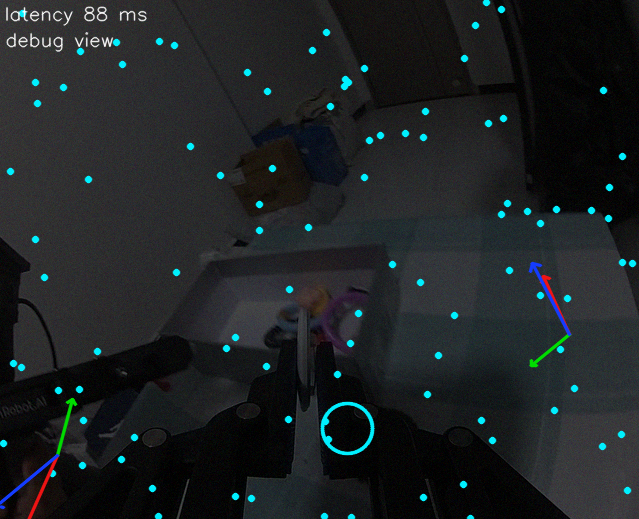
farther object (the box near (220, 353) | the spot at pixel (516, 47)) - The spot at pixel (516, 47)
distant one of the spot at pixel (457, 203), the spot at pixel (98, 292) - The spot at pixel (457, 203)
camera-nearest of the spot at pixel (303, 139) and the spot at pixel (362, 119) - The spot at pixel (303, 139)
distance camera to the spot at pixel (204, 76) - 41.6 inches
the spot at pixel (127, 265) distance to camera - 34.2 inches
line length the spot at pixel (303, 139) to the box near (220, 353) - 48.7 inches
